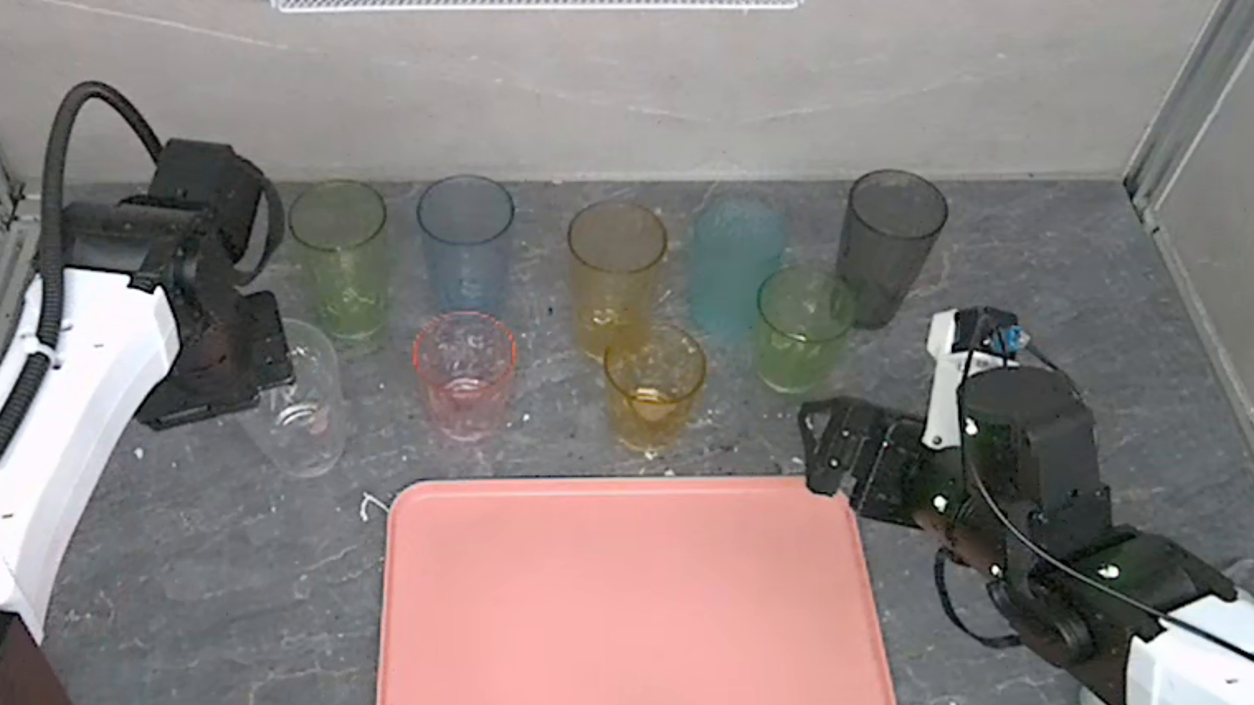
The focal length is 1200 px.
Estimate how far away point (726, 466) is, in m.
1.025
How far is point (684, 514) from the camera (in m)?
1.002
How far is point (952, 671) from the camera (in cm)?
91.0
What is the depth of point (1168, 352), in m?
1.110
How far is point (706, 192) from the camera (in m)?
1.237
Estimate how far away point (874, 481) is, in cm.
74.9
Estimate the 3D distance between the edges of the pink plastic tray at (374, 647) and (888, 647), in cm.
39.1
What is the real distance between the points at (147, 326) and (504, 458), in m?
0.503
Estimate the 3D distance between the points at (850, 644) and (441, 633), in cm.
31.1
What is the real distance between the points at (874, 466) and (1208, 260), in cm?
66.7
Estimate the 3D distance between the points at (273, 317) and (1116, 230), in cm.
86.9
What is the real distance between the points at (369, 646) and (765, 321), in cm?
41.7
